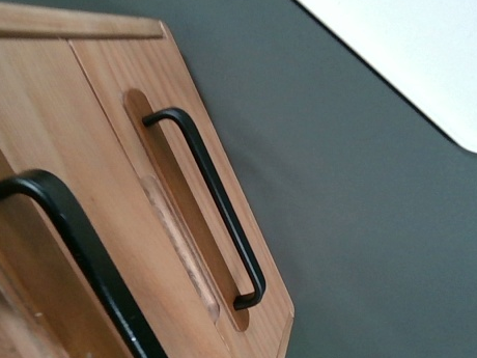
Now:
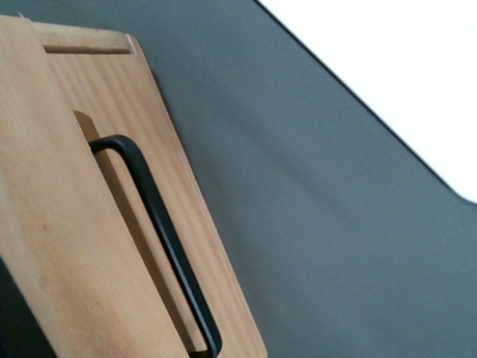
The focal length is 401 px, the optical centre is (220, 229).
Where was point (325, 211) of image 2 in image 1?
[343, 170]
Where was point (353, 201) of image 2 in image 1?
[367, 160]
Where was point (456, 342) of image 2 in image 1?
[463, 281]
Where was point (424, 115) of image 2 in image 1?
[428, 79]
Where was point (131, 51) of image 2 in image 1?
[164, 36]
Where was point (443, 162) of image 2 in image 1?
[446, 119]
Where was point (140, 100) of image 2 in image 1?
[176, 79]
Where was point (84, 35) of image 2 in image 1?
[129, 23]
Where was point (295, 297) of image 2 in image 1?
[318, 251]
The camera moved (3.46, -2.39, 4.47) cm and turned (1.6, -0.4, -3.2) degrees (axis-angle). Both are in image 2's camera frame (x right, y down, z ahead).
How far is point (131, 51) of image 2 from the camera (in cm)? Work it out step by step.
Same point in image 1: (164, 36)
Lens distortion: small
Without the rotation = (164, 36) rotated by (-1.6, 0.4, 3.2) degrees = (178, 47)
Disparity in x = 178 - 131 = 47 px
Pixels from centre = 178 - 220 = -42 px
Depth = (focal length * move right - pixels from centre * move ahead) / disparity = (401 * 3.46 - (-42) * 4.47) / 47 = (1387.46 - (-187.74)) / 47 = 1575.2 / 47 = 33.5 cm
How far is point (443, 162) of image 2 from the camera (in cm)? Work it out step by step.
Same point in image 1: (446, 119)
Lens distortion: small
Without the rotation = (446, 119) rotated by (-1.6, 0.4, 3.2) degrees = (454, 143)
Disparity in y = 143 - 162 = -19 px
Pixels from centre = 143 - 229 = -86 px
Depth = (focal length * move down - pixels from centre * move ahead) / disparity = (401 * (-2.39) - (-86) * 4.47) / (-19) = (-958.39 - (-384.42)) / (-19) = -573.97 / (-19) = 30.2 cm
